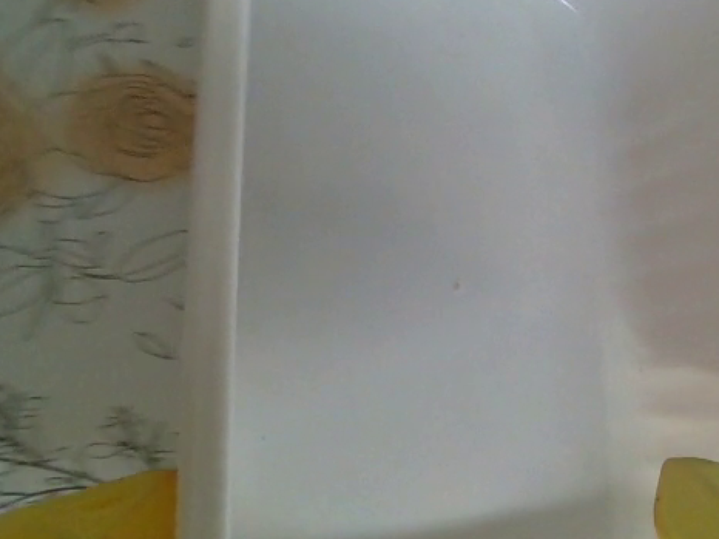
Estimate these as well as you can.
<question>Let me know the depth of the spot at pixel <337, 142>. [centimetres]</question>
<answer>16.0</answer>
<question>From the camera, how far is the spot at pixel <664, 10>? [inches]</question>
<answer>7.6</answer>
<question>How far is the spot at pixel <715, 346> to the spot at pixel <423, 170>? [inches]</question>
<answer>4.2</answer>
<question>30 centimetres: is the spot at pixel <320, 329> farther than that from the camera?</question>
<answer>No.</answer>
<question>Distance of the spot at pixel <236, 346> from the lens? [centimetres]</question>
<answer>13.6</answer>
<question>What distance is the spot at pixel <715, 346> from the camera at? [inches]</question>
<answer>7.0</answer>
